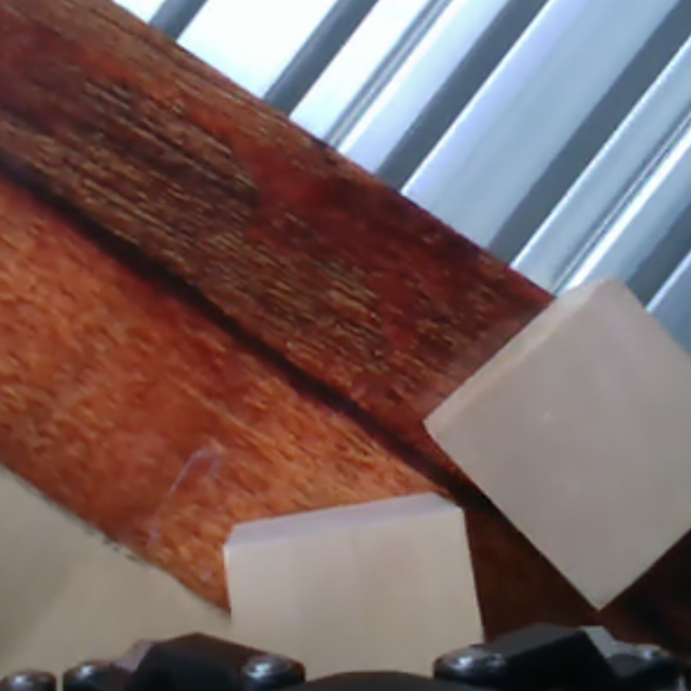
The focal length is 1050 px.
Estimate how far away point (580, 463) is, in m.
0.253
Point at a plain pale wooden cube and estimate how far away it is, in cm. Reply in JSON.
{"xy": [601, 437], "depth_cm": 25.3}
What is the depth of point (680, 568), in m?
0.315
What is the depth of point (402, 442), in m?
0.314
